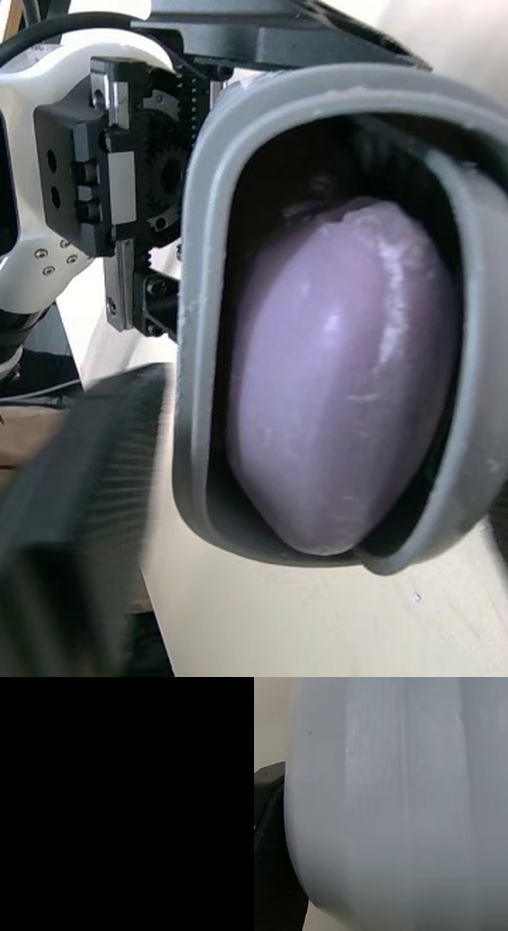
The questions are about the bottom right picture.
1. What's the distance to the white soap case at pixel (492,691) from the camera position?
~2.5 in
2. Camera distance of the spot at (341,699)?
~2.7 in
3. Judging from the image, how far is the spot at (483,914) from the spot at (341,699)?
~1.4 in
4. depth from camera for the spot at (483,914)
~2.5 in
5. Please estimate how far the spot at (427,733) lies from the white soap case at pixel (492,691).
~0.4 in
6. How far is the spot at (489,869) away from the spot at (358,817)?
~0.7 in
